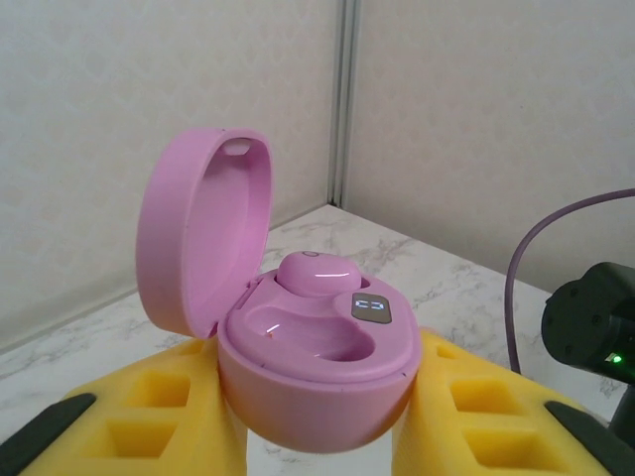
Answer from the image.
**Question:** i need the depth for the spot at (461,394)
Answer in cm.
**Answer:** 6.7 cm

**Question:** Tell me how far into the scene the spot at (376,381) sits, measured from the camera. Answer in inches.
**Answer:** 2.4 in

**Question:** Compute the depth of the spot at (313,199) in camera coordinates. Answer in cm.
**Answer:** 94.4 cm

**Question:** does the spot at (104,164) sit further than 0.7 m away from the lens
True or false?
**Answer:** false

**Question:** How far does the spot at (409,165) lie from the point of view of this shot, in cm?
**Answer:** 83.1 cm

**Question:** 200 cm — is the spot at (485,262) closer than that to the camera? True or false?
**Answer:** true

